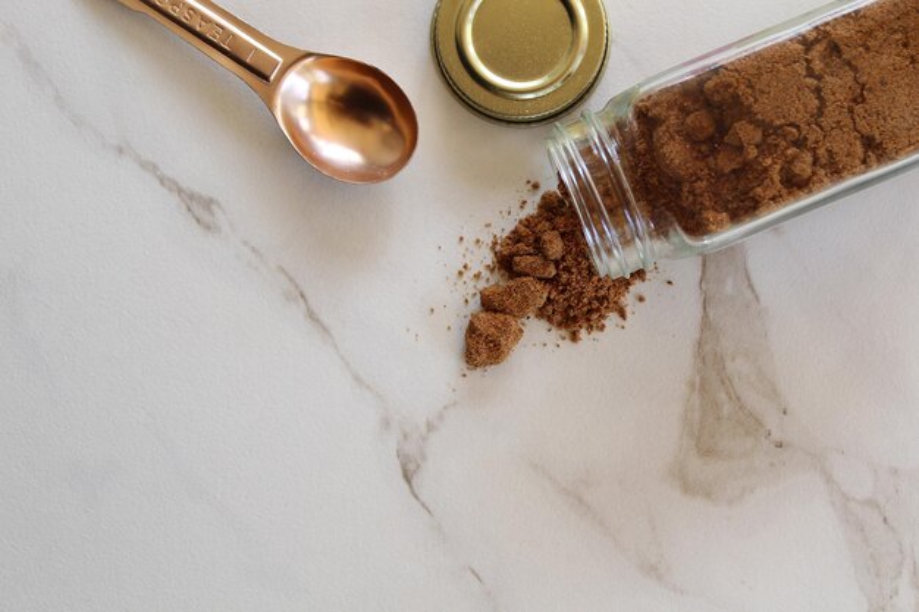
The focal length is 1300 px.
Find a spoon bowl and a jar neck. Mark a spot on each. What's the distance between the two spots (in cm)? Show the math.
Spoon bowl: at (345, 118), depth ≈ 33.4 cm
Jar neck: at (602, 194), depth ≈ 31.4 cm
Gap in the image plane ≈ 6.7 cm
Depth gap = 33.4 − 31.4 = 2.0 cm
Total distance = √(gap in the image plane² + depth gap²) = √(6.7² + 2.0²) = 7.0 cm
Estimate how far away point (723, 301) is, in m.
0.338
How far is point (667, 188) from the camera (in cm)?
30.3
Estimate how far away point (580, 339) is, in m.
0.337
